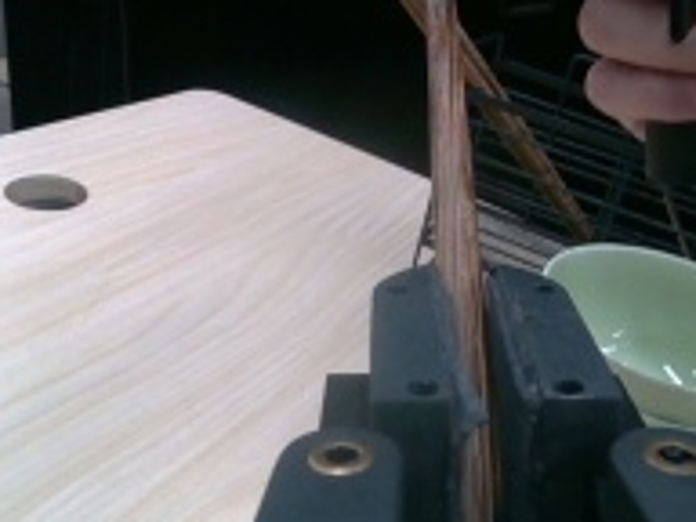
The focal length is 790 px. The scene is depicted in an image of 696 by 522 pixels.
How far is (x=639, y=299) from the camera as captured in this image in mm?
402

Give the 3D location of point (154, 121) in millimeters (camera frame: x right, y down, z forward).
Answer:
(-155, -112, 645)

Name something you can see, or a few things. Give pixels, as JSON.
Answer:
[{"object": "chopstick", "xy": [447, 154]}]

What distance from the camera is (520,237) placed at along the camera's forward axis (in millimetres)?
561

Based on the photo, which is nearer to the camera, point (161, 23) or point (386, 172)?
point (386, 172)

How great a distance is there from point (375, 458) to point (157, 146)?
0.566 meters

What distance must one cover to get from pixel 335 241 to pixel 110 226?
142 mm

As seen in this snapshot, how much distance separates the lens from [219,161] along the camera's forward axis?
60.1cm

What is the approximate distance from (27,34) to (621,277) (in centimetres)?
139.2

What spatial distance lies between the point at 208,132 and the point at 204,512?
0.395 m

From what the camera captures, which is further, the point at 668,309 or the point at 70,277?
the point at 70,277

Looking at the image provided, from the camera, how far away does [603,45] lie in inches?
8.92

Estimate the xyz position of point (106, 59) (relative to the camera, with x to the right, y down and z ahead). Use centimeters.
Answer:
(-47.6, -39.9, 159.7)

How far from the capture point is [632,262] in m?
0.400

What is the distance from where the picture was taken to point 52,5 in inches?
58.82

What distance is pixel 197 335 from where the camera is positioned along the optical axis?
41.2 cm

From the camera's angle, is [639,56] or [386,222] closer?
[639,56]

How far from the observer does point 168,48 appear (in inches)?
61.96
